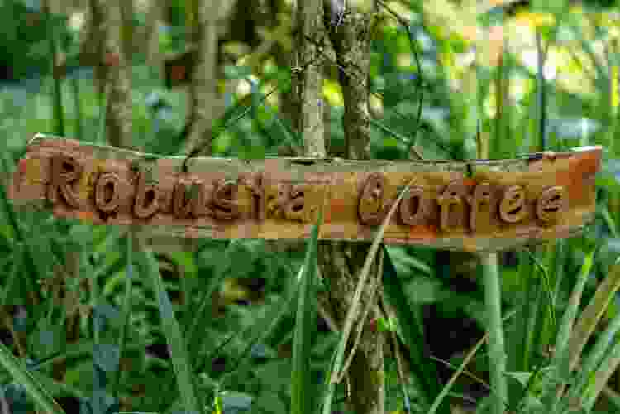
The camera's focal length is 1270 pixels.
Input: Please determine how far apart the curved wooden plank at (x=314, y=188) and the wooden letter at (x=64, y=180) are.
Output: About 0.25 meters.
Input: Can you measure the surface at (x=223, y=219) to the surface at (x=612, y=349)?
Output: About 0.45 meters.
Input: How much distance separates the camera from the curved wooden plank at (x=314, y=188)?
Output: About 1.30 meters.
Input: How far into the scene is the wooden letter at (x=64, y=180), counting from the camera?
Output: About 1.28 meters.
Input: Compute the depth of the surface at (x=612, y=349) in camera coordinates.
Output: About 1.38 meters.
Input: What's the camera's distance to the surface at (x=350, y=223)?
Output: About 1.31 meters.
Input: depth from camera for the surface at (x=223, y=219)
Output: About 1.30 meters.
Input: Between the surface at (x=404, y=166) and the surface at (x=350, y=223), how far is it?
Output: About 0.08 meters.
